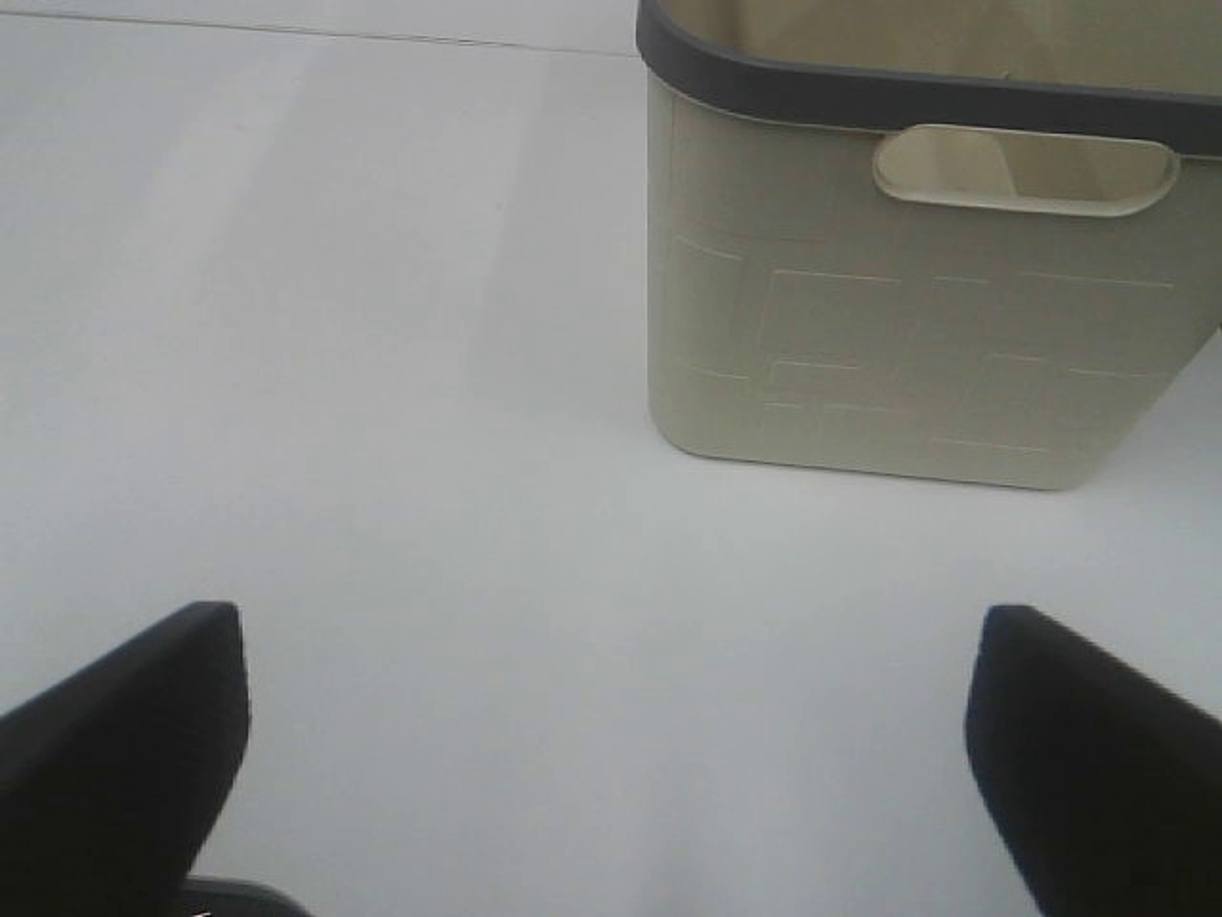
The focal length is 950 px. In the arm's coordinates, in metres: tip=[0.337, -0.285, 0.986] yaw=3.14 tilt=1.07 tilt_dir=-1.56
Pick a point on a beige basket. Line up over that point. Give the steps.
Beige basket: pixel (917, 285)
Spot straight below the gripper: below the image
Error right in the image ≈ 0.113 m
Error up in the image ≈ 0.205 m
Image right, in the arm's axes = (cos(yaw), sin(yaw)) = (cos(3.14), sin(3.14)) = (-1.000, 0.002)
Image up, in the arm's axes = (-sin(yaw), cos(yaw)) = (-0.002, -1.000)
Move = error right · image right + error up · image up = 0.113 · (-1.000, 0.002) + 0.205 · (-0.002, -1.000) = (-0.113, -0.205) m
Target = tip + move = (0.337, -0.285) + (-0.113, -0.205) = (0.224, -0.490) m
Length of the move = √((-0.113)² + (-0.205)²) = 0.234 m
Lined up to begin with (within 0.02 m)? 0.234 ≥ 0.02, so no
